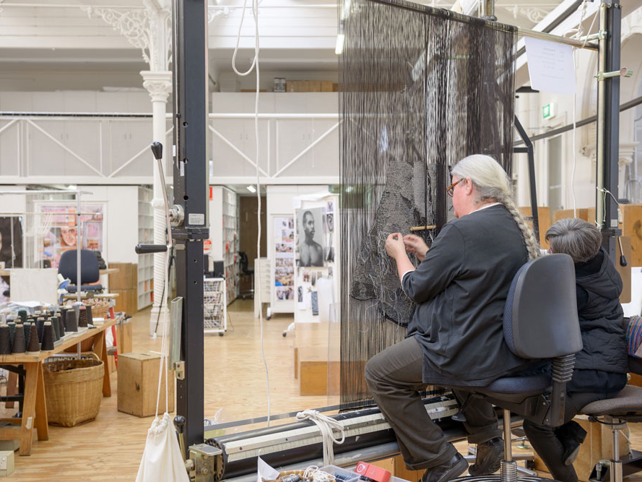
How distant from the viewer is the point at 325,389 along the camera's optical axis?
467cm

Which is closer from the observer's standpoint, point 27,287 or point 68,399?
point 68,399

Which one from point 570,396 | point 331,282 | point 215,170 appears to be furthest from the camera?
point 215,170

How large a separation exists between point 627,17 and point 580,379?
18.6ft

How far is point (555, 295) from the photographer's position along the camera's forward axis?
1852 mm

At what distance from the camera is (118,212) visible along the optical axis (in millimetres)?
9631

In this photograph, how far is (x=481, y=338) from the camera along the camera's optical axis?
1.86 m

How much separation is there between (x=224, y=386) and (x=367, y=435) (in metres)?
3.07

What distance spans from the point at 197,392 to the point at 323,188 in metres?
8.04

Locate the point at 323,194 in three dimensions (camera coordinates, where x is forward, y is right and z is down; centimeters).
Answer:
(711, 3, -57)

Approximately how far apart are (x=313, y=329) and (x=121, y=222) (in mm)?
5047

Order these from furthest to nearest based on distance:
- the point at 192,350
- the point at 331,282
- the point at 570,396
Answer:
the point at 331,282 → the point at 570,396 → the point at 192,350

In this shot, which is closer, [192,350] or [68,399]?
[192,350]

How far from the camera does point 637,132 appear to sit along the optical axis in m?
7.88

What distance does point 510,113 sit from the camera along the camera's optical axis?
2546 mm

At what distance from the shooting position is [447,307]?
1.89 m

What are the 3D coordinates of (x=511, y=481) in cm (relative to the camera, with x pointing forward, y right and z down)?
(208, 68, 85)

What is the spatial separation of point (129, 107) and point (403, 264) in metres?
11.0

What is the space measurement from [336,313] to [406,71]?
9.20ft

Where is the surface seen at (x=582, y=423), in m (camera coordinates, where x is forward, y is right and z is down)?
(3.05, 1.36, 0.95)

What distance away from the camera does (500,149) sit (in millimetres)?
2531

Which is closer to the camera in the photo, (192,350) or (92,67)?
(192,350)

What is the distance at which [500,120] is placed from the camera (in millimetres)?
2539
